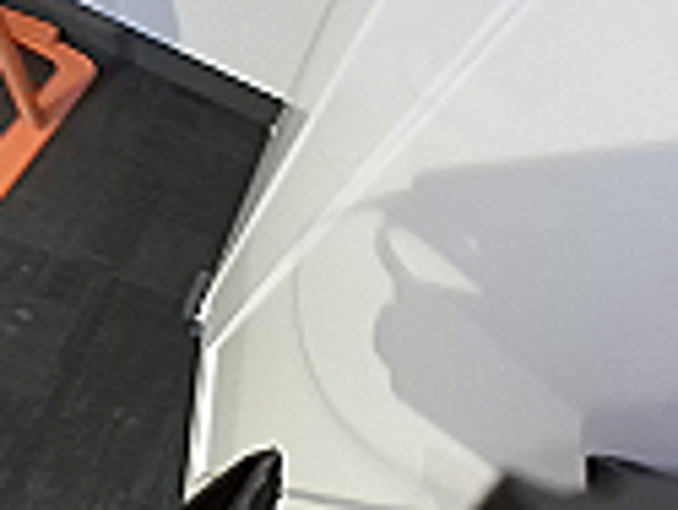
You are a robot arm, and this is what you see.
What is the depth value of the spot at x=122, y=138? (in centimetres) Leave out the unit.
102.6
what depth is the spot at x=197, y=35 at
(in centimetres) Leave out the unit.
101.6
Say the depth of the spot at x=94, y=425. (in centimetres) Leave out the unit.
82.1
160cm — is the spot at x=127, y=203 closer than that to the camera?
Yes.
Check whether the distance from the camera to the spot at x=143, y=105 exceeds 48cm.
Yes.
